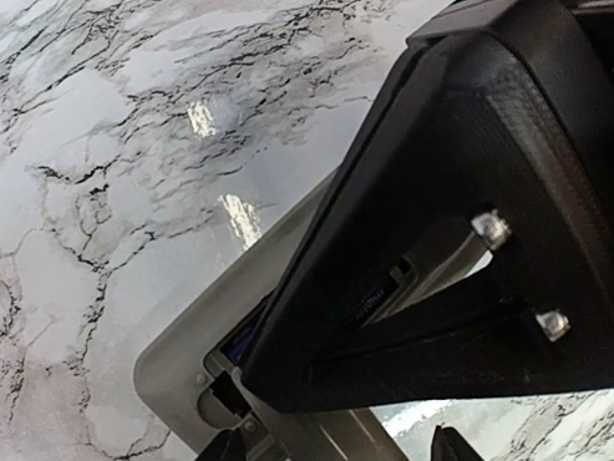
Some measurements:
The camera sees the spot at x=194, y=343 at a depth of 10.2 centimetres.
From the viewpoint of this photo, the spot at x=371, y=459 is 9.3 centimetres away.
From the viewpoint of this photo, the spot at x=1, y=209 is 12.1 centimetres away.
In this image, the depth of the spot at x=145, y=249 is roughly 12.4 centimetres.
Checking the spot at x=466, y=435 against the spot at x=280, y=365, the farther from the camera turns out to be the spot at x=466, y=435.
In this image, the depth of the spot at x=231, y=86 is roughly 13.5 centimetres.
